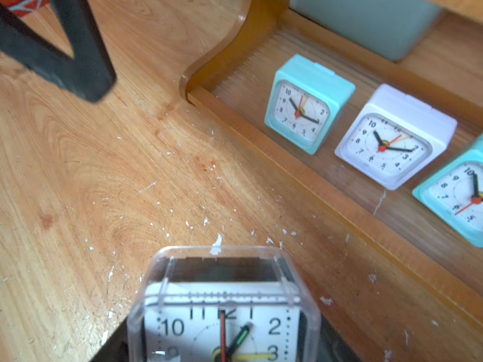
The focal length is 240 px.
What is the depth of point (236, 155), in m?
0.262
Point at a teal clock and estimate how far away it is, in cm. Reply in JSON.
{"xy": [311, 94], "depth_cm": 19.1}
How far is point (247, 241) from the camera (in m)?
0.222
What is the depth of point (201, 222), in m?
0.232
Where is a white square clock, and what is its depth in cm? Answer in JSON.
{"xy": [399, 132], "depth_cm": 17.8}
